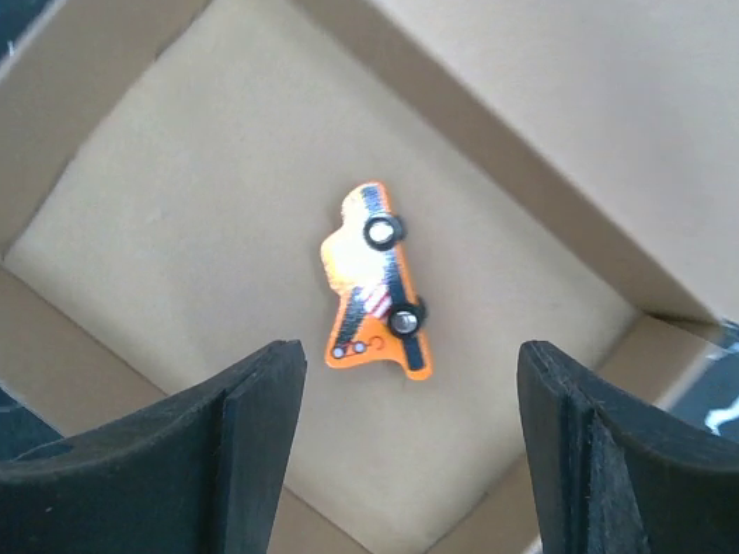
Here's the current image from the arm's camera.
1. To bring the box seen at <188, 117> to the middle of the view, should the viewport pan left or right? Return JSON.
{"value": "left"}
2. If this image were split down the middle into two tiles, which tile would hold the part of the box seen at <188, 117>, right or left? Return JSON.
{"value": "left"}
